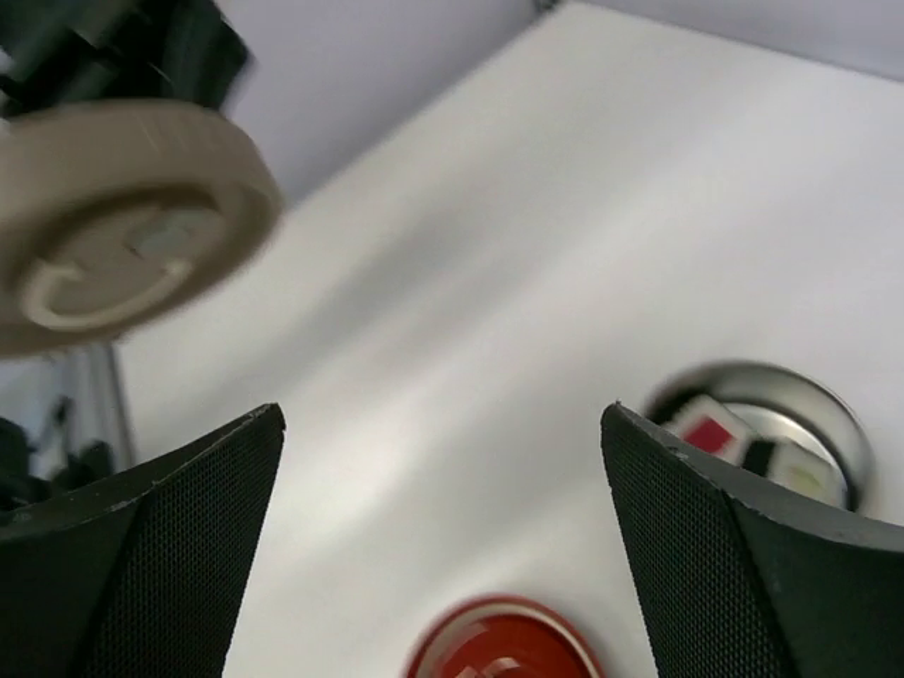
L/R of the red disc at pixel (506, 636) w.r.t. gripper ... right
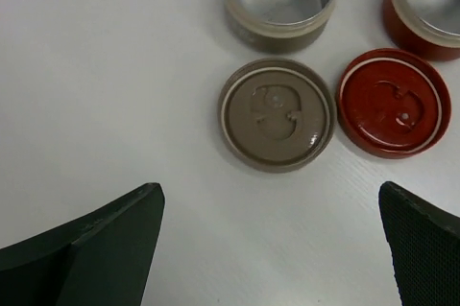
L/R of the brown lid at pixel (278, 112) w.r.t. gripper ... right
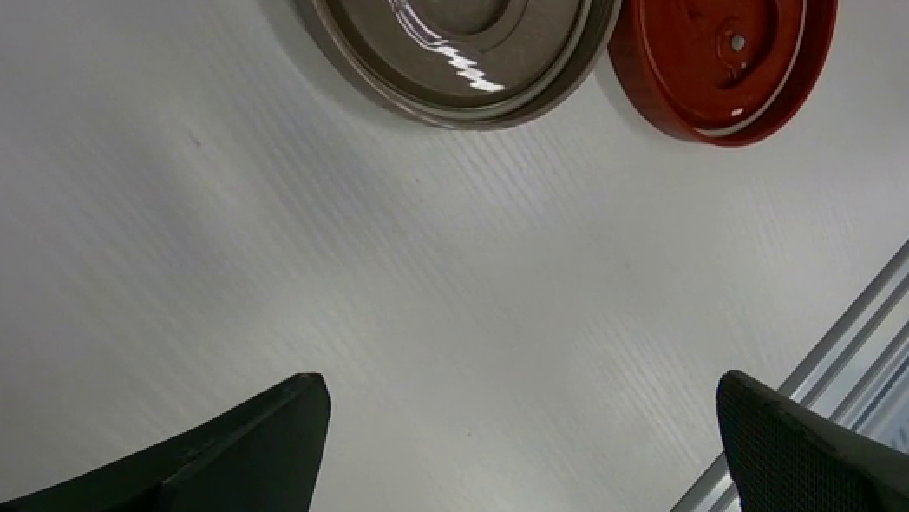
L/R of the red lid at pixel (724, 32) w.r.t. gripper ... right
